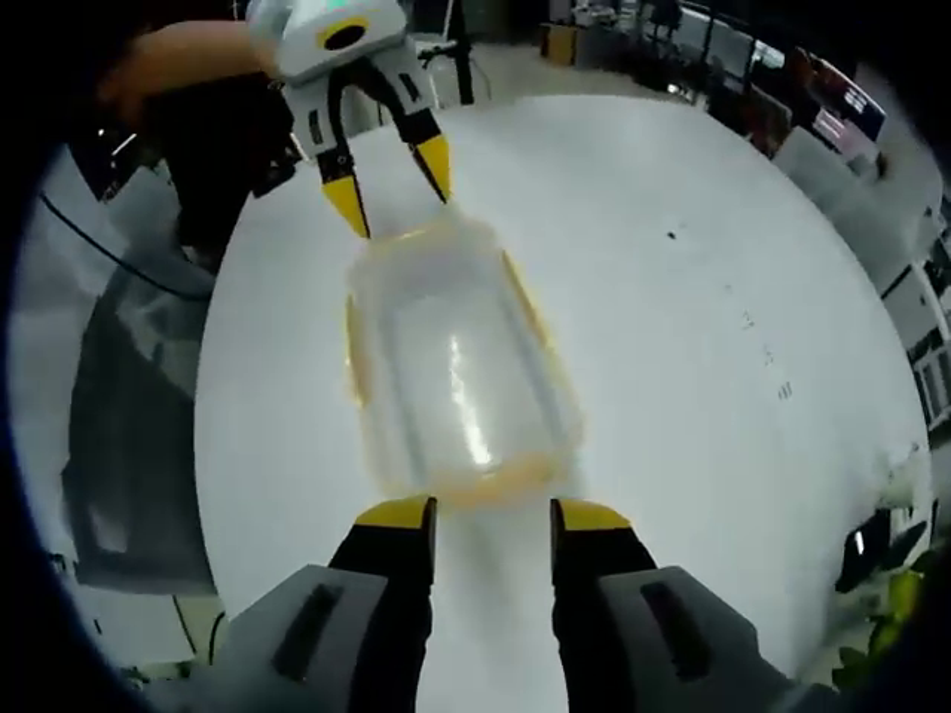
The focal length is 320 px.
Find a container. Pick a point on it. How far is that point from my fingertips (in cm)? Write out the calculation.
Where the fingertips would meet: pixel (513, 489), depth ≈ 12.8 cm
Container: pixel (452, 379), depth ≈ 23.4 cm
Ahead = object depth - fingertip depth = 23.4 - 12.8 = 10.6 cm
Right of the fingertips ≈ -3.7 cm
Down from the fingertips ≈ -4.2 cm
Straight-line distance = sqrt(ahead^2 + right^2 + down^2) = sqrt(10.6^2 + (-3.7)^2 + (-4.2)^2) = 12.0 cm
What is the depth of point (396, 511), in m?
0.093
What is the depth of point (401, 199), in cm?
33.8
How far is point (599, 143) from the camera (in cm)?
38.3
